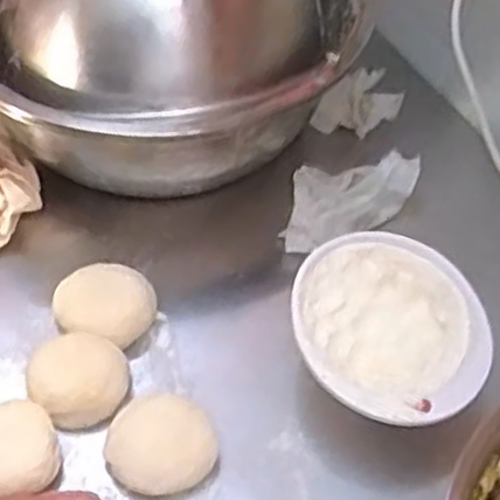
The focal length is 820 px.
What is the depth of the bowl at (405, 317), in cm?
52.6
